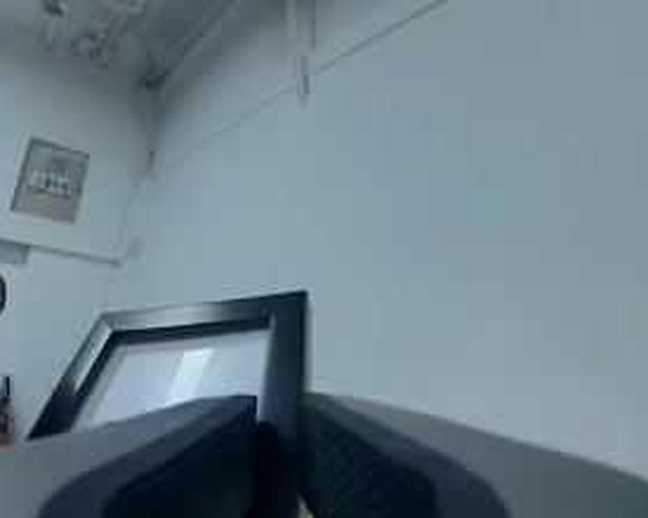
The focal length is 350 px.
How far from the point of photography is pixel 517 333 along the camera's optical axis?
2.242 feet

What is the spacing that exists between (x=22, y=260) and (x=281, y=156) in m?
1.727

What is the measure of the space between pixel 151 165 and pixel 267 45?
122.8cm

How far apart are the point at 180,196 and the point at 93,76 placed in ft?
4.095

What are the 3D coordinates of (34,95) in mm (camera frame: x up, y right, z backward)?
(1022, -1832, -1688)

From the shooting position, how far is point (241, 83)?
5.171ft

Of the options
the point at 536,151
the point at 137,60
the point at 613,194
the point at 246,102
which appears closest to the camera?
the point at 613,194

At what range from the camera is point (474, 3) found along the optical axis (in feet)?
2.694

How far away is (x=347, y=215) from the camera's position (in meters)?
1.028

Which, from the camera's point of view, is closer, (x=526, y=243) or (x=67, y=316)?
(x=526, y=243)

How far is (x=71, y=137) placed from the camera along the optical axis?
1884 mm

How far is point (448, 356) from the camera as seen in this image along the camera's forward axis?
77.0cm

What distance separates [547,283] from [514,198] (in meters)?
0.191

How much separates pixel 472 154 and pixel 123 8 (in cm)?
211.7

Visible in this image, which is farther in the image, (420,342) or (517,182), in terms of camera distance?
(420,342)

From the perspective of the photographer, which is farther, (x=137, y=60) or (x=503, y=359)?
(x=137, y=60)

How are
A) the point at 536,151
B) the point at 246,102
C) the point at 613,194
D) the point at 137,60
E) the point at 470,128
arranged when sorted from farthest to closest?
the point at 137,60 → the point at 246,102 → the point at 470,128 → the point at 536,151 → the point at 613,194

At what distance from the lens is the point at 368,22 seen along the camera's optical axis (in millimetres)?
1083

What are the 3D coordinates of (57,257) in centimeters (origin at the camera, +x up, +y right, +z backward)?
(-2.0, -160.6, -181.8)

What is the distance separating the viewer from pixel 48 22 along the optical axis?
5.373 ft

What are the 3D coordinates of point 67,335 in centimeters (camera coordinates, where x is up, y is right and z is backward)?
(-49.4, -152.9, -181.9)

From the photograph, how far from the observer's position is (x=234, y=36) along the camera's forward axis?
1734 mm

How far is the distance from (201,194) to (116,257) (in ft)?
2.968
